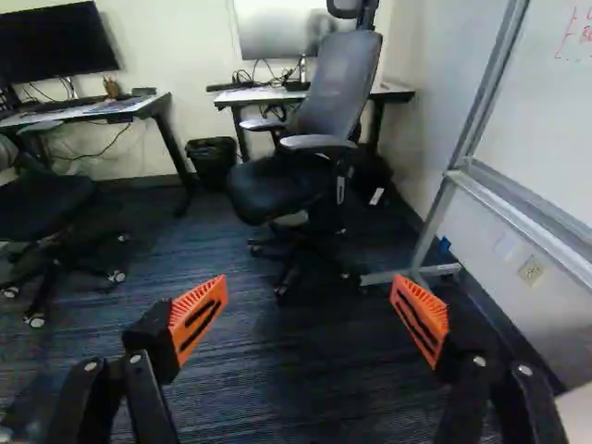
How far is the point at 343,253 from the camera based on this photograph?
1.361 metres

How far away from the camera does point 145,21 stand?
137.7 centimetres

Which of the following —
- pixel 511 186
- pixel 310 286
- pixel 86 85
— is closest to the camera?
pixel 511 186

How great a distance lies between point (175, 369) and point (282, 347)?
0.938 metres

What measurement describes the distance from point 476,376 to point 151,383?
14.3 cm

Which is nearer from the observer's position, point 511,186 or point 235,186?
point 511,186

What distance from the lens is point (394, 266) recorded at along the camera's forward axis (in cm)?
128.6

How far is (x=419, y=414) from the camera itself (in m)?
0.760

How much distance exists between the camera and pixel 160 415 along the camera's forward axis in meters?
0.080

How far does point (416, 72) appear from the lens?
4.497 feet

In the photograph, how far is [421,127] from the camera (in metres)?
1.390

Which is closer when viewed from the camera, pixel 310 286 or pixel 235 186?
pixel 235 186

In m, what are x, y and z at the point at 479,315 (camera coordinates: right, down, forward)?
(0.835, 0.401, 1.034)

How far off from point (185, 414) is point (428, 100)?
1.927 m

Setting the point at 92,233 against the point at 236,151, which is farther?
the point at 236,151

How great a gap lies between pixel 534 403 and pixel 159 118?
207.8cm

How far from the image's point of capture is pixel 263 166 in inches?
43.09

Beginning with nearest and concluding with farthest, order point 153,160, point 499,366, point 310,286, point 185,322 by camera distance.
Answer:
point 499,366 < point 185,322 < point 310,286 < point 153,160

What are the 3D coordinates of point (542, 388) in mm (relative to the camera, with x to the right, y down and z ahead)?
(102, 67, 89)

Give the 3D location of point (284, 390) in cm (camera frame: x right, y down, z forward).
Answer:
(-7.6, 60.6, 83.3)

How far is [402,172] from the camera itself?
1.658 meters

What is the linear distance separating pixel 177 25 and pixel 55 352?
198.7 cm

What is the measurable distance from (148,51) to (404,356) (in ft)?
7.814
